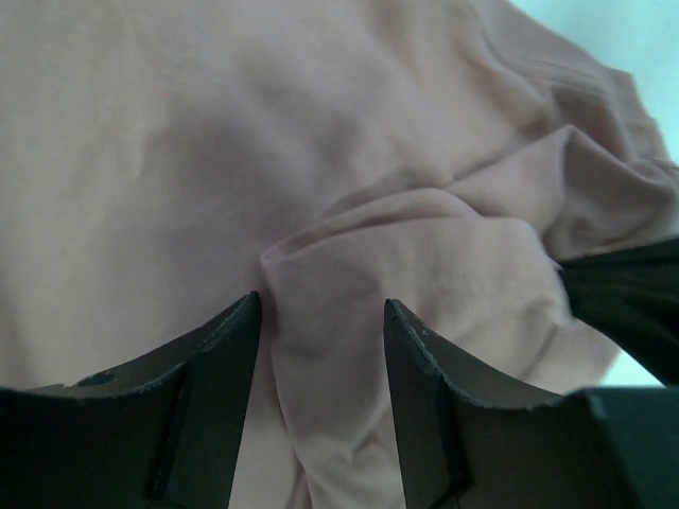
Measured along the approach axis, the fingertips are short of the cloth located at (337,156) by 5 centimetres.
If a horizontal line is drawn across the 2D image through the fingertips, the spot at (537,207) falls above it.
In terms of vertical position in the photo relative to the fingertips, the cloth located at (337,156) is further up.
